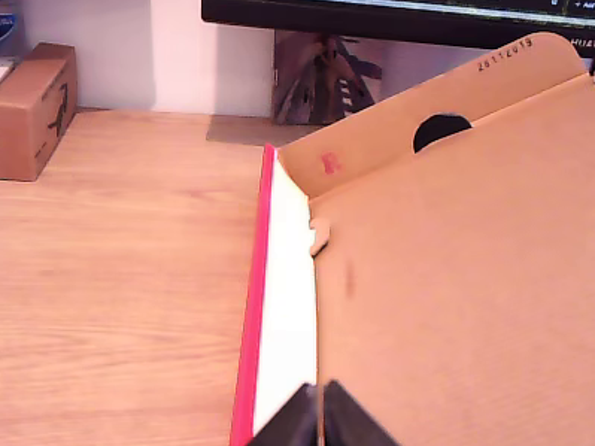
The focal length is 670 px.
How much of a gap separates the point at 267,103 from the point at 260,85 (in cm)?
1.8

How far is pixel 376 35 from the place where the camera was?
0.49m

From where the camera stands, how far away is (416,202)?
1.289ft

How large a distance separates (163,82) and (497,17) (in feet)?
0.95

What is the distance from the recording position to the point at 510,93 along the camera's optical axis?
17.47 inches

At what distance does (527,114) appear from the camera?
1.386 feet

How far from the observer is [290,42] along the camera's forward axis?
602mm

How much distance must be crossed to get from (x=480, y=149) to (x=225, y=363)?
20.2cm

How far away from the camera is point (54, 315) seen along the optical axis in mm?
347

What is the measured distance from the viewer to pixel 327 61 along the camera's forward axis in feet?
2.03

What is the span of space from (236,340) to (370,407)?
0.10m

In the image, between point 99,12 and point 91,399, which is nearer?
point 91,399

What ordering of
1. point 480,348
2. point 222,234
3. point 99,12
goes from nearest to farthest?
point 480,348, point 222,234, point 99,12

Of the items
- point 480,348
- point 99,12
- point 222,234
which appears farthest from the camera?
point 99,12

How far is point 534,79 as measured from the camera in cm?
44.0

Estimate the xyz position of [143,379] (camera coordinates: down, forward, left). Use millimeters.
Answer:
(73, 311, 72)

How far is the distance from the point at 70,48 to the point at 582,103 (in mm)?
406

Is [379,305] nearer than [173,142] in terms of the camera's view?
Yes

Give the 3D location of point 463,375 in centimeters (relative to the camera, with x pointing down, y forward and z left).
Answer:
(6.0, 26.2, -6.5)

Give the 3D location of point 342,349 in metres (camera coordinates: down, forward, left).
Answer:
(0.059, 0.310, -0.021)

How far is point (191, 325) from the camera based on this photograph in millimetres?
350

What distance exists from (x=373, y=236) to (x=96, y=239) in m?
0.17

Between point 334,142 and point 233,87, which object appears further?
point 233,87
